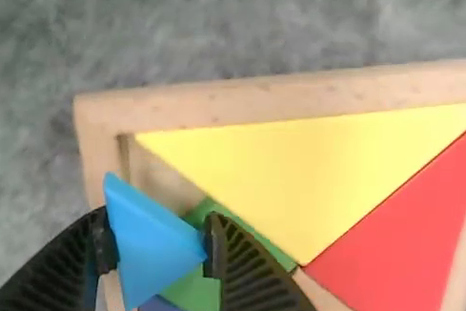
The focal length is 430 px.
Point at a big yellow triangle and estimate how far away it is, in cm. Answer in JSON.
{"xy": [301, 179], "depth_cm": 12.1}
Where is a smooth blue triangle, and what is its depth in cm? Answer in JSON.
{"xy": [161, 250], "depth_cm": 11.6}
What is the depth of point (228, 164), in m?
0.118
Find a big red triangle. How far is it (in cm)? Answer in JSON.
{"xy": [388, 267], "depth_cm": 13.7}
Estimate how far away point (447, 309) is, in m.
0.149
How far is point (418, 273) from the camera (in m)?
0.139
